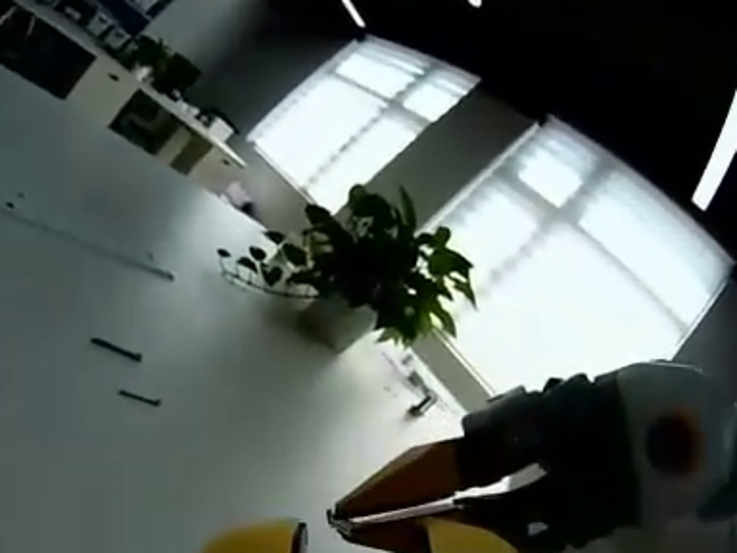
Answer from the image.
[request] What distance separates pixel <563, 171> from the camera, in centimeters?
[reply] I'd say 265 cm.
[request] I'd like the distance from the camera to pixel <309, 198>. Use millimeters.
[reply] Estimated at 3523 mm.
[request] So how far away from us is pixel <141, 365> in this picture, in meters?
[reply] Depth: 0.31 m.
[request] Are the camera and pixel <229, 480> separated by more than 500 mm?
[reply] no
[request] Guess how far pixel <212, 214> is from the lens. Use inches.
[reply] 38 in, roughly.
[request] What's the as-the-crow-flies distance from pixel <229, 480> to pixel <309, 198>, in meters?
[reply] They're about 3.37 m apart.
